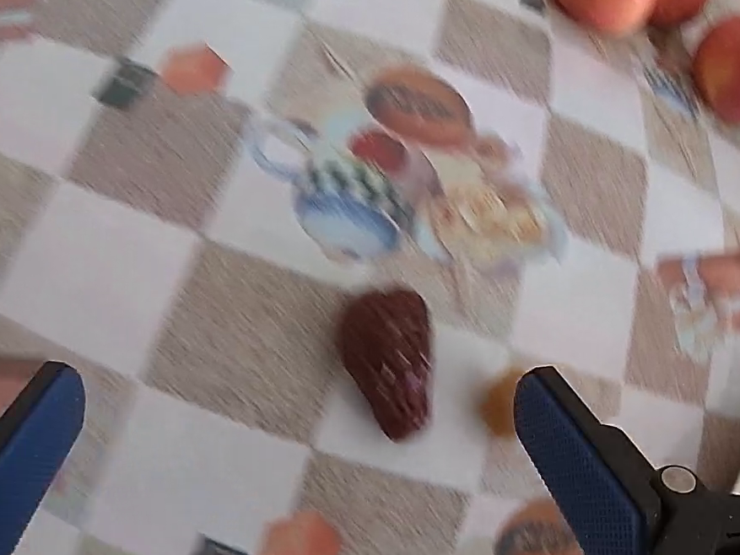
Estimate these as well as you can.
> Do you know how wide the dark wrinkled date-like fruit near (386, 326) is? Tell me briefly.
About 30 mm, judging by the image.
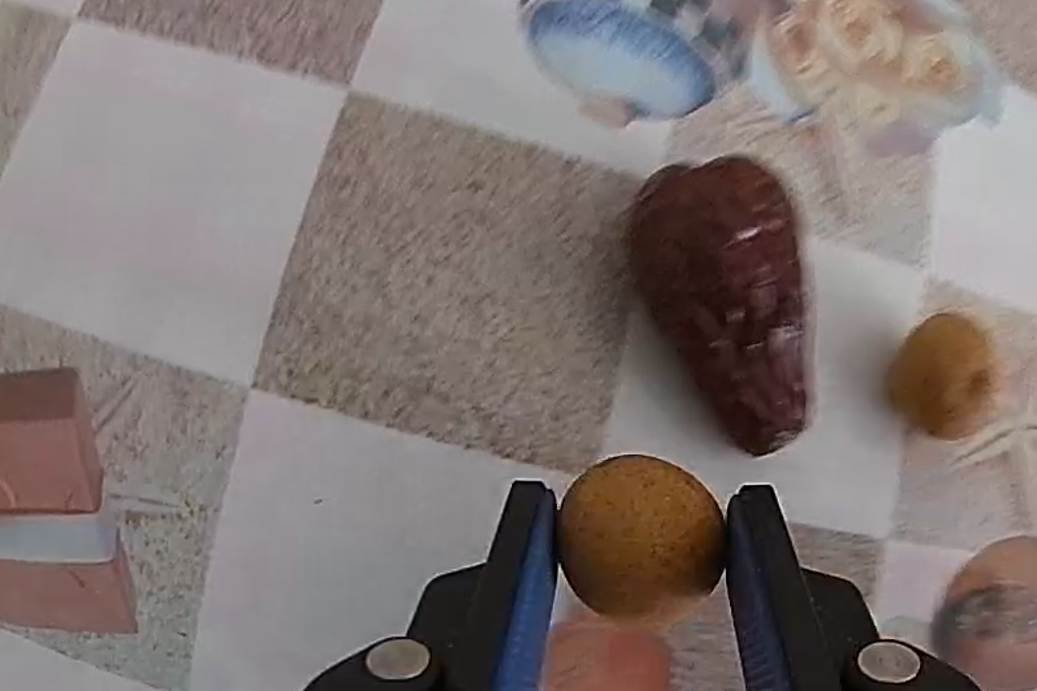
> Do you know how wide the wrinkly brown fruit near (710, 234) is? Tell me briefly.
About 27 mm, judging by the image.
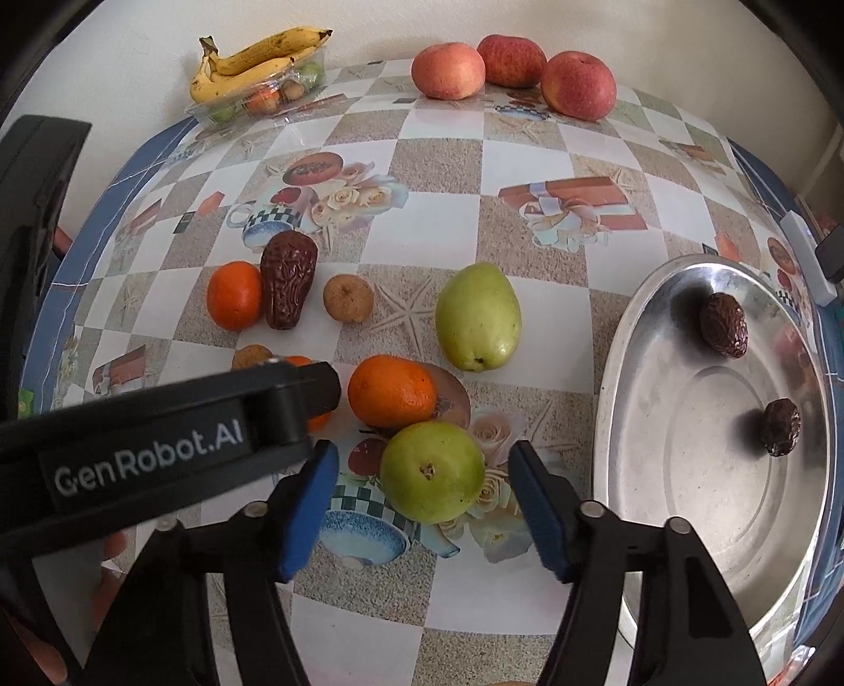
> Do you know how wide the green fruit near (432, 463) is? Tell me briefly.
About 35 mm, judging by the image.
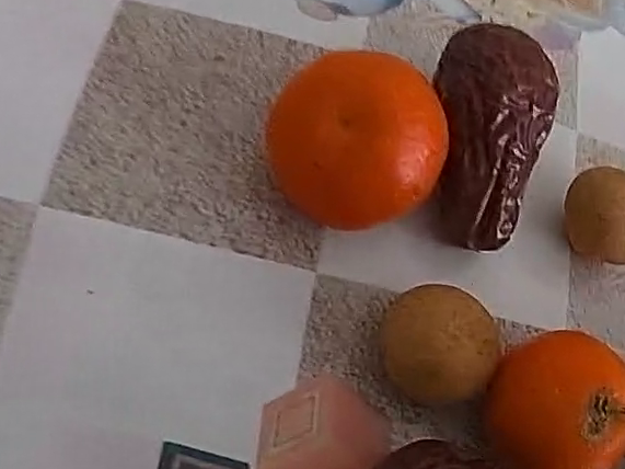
> Do you know how wide the orange near (360, 124) is? Tell me briefly.
About 39 mm, judging by the image.
